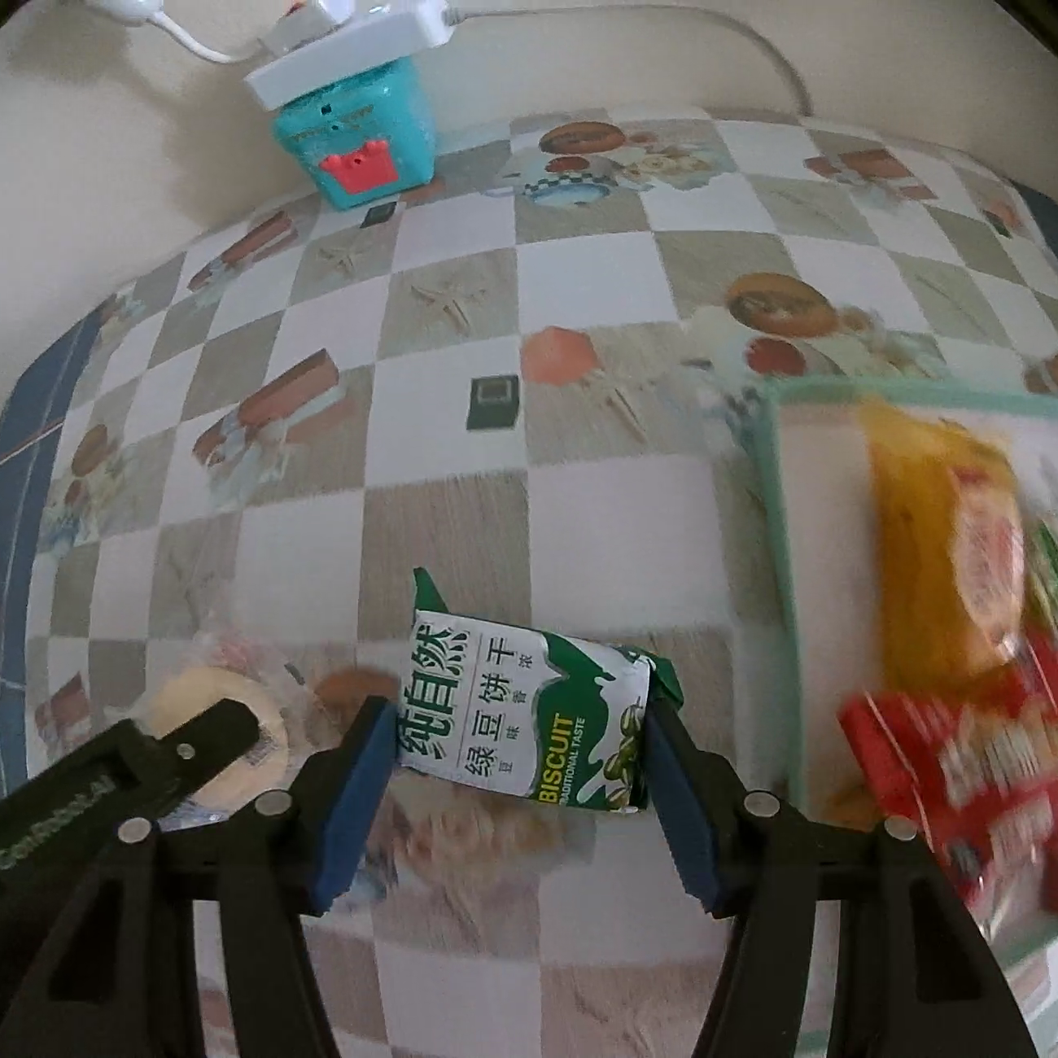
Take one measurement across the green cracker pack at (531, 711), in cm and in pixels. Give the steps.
Actual span ≈ 5.7 cm
Opposite edges: (409, 666), (640, 751)
Apparent span = √((640 - 409)² + (751 - 666)²) = 246 px
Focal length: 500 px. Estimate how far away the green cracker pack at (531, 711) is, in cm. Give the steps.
Distance = focal length × actual span / apparent span = 500 × 5.7 / 246 = 11.6 cm
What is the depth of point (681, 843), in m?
0.08
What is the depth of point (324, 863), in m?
0.06
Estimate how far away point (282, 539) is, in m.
0.20
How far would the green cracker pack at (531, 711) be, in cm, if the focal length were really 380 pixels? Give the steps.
Distance = focal length × actual span / apparent span = 380 × 5.7 / 246 = 8.8 cm
